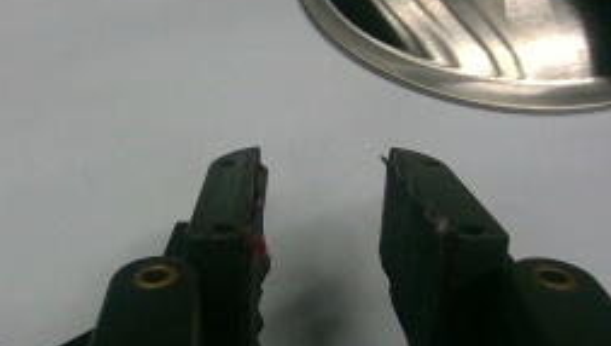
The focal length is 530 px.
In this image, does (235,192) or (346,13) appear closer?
(235,192)

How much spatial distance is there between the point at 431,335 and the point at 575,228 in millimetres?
84

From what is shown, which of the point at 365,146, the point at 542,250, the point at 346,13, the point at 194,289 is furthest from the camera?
the point at 346,13

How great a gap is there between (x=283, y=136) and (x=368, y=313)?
0.057 metres

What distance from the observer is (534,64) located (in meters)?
0.163

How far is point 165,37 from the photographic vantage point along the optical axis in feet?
0.590

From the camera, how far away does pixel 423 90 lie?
160mm

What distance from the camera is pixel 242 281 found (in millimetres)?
66

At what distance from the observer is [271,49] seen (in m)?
0.175

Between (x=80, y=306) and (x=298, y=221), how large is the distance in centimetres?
5.6

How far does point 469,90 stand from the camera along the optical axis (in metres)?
0.158

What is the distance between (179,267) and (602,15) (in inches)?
6.57

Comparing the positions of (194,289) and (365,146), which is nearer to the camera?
(194,289)

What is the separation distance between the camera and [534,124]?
15.3 centimetres

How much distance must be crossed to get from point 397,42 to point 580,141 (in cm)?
6.1

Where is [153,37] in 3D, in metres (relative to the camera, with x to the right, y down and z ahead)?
(-0.053, -0.047, 0.180)

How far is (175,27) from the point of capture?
0.183m

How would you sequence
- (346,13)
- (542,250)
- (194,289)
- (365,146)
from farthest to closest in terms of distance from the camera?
1. (346,13)
2. (365,146)
3. (542,250)
4. (194,289)

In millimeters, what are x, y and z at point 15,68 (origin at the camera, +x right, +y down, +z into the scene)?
(-97, -35, 170)

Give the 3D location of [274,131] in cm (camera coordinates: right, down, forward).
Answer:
(-0.9, -1.2, 15.2)

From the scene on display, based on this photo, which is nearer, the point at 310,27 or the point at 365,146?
the point at 365,146

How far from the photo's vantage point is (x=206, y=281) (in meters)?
0.066

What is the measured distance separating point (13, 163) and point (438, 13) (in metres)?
0.140
